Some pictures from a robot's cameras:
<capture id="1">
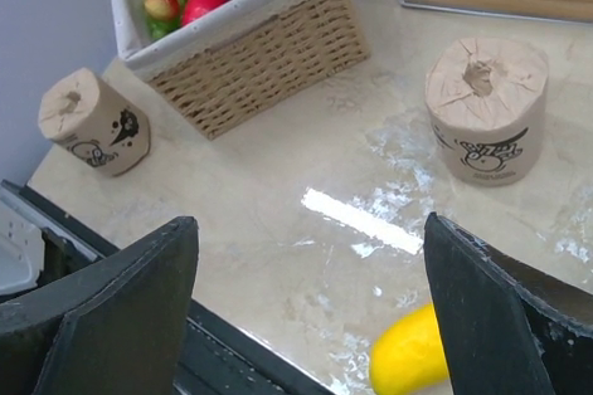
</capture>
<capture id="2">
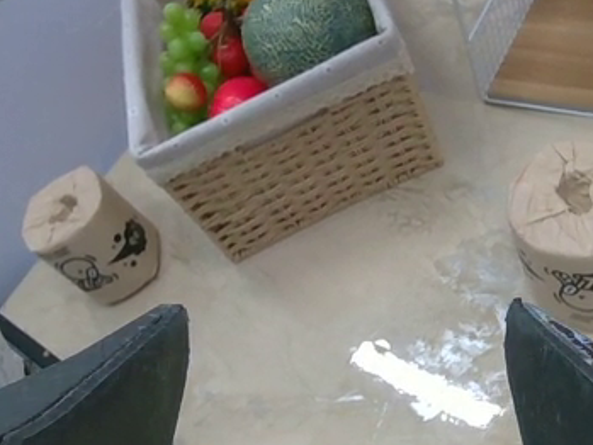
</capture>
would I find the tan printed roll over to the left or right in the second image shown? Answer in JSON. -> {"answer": "left"}
